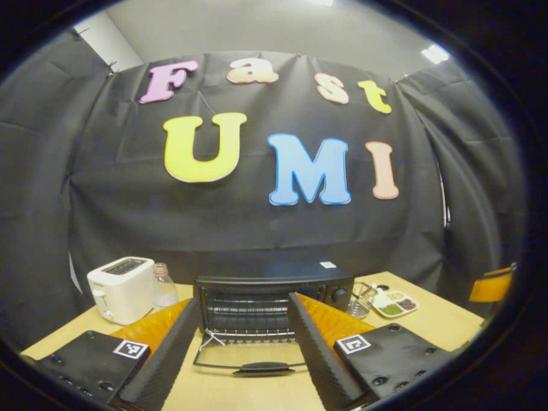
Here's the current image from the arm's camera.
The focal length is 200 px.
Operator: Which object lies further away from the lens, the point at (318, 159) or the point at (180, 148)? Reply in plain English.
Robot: The point at (318, 159) is the more distant one.
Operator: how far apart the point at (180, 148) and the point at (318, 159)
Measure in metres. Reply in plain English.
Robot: ~0.573 m
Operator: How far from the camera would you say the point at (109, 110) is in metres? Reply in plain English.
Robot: 0.608 m.
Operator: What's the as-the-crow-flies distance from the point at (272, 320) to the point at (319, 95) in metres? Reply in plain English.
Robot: Approximately 1.090 m.
